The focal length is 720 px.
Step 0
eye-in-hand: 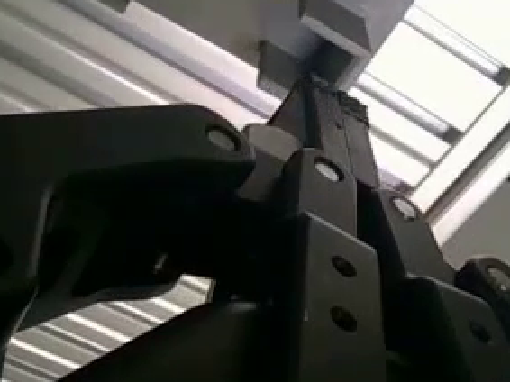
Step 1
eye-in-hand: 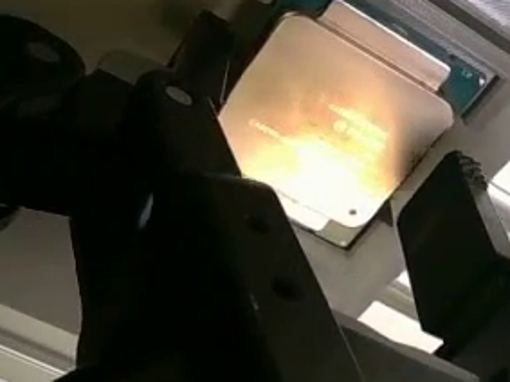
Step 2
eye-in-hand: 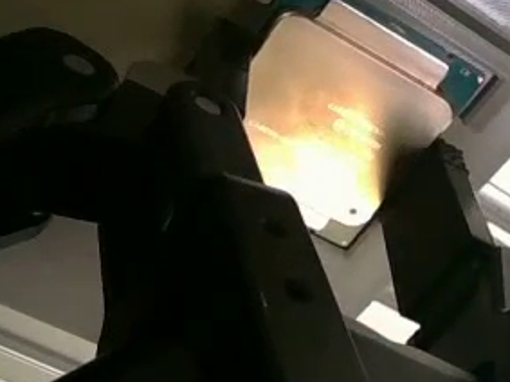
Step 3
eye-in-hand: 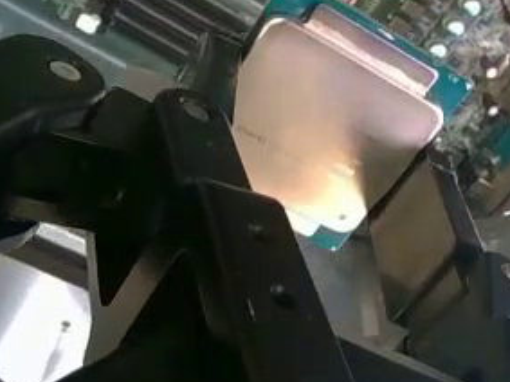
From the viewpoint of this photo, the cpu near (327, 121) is 142 mm away.
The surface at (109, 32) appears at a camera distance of 350 mm.
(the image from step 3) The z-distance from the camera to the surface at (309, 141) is 144 mm.
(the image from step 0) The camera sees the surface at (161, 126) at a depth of 103 mm.
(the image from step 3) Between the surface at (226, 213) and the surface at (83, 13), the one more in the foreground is the surface at (226, 213).
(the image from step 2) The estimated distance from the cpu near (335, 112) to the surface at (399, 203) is 24 mm.
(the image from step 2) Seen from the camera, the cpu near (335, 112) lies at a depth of 143 mm.
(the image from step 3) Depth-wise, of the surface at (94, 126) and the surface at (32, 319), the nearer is the surface at (94, 126).
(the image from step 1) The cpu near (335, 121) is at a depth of 147 mm.
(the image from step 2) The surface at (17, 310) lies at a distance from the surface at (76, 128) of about 117 mm.
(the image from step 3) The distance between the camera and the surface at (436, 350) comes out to 110 mm.
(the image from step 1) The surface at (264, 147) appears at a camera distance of 148 mm.
